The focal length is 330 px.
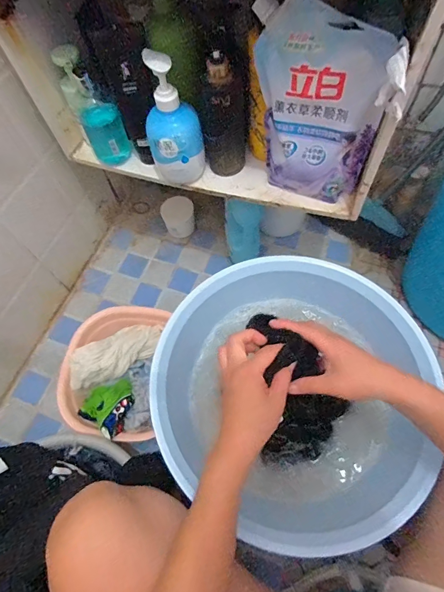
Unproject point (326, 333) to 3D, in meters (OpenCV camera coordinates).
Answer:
(0.122, 0.044, 0.391)

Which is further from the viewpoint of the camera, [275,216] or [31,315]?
[275,216]

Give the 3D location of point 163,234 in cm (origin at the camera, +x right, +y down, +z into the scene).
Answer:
(-17.0, -17.8, 96.5)

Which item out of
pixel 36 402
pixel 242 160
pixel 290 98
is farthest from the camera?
pixel 36 402

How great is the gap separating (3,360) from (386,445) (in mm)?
787

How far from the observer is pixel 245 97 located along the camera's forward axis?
0.53 metres

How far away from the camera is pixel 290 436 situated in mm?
520

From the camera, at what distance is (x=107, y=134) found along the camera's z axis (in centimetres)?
60.0

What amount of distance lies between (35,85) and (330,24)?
465 mm

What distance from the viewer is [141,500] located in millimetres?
354

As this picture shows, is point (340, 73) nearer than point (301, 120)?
Yes

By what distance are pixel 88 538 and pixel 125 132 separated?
608 mm

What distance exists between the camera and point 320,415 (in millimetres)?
531

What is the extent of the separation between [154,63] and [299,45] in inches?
7.60

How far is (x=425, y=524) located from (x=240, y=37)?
72.8cm

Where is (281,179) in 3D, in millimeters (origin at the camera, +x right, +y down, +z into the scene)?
(100, -197, 563)

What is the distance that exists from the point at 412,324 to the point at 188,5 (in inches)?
21.07

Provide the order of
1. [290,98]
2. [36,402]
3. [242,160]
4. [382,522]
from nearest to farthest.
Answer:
[382,522] < [290,98] < [242,160] < [36,402]

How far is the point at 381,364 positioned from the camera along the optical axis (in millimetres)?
363

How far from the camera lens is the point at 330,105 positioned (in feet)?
1.46

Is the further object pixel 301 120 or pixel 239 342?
pixel 301 120

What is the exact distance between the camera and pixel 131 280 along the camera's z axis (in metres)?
0.91

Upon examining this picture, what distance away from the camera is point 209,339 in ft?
1.94
